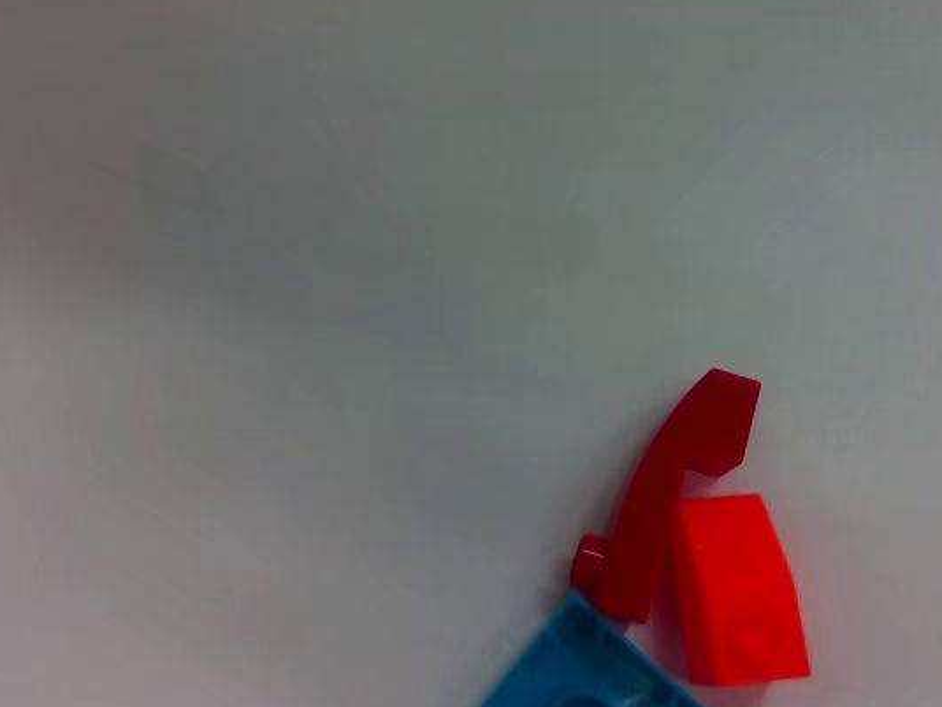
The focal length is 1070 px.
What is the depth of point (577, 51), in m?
0.225
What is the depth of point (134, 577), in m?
0.186
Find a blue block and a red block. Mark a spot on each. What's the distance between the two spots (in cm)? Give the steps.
Blue block: pixel (582, 685), depth: about 18.3 cm
Red block: pixel (742, 625), depth: about 17.8 cm
Difference across the image: about 2.9 cm
Depth difference = 18.3 - 17.8 = 0.5 cm
Straight-line distance = sqrt(difference across the image^2 + depth difference^2) = sqrt(2.9^2 + 0.5^2) = 2.9 cm
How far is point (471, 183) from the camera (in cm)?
21.4
